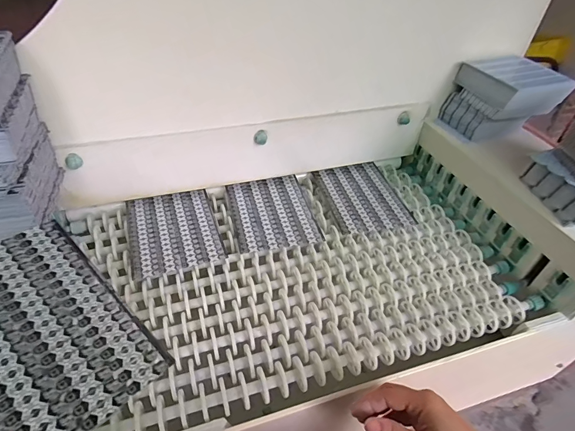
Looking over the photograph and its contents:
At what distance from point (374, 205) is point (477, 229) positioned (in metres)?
0.185

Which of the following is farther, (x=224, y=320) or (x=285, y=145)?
(x=285, y=145)

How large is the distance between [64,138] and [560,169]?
0.719 metres

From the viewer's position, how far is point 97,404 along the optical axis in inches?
9.83

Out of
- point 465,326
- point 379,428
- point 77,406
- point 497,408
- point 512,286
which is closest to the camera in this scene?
point 77,406

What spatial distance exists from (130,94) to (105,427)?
1.425 feet

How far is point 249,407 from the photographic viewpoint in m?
0.419

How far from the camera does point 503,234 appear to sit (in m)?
0.607

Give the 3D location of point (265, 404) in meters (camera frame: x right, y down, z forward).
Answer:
(-0.027, 0.228, 0.431)

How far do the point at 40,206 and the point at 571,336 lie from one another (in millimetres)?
913

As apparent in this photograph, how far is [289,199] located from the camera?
2.208ft

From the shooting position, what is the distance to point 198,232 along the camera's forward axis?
1.950 ft

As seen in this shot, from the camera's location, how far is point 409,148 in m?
0.772

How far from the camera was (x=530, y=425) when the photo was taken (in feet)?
4.305

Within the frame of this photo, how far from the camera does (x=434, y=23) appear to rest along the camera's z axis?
0.691 meters

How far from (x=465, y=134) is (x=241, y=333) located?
21.86 inches

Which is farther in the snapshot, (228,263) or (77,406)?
(228,263)

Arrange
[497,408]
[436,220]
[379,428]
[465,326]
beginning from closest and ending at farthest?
[379,428] < [465,326] < [436,220] < [497,408]

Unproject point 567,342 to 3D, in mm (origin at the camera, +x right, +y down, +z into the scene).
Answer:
(529, 240, 699)

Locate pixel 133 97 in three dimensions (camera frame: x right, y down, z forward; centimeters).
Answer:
(-23.1, -17.6, 52.8)

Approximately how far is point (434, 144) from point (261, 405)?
0.576 metres

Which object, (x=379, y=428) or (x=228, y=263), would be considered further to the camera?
(x=228, y=263)

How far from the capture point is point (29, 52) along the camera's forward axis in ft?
1.448
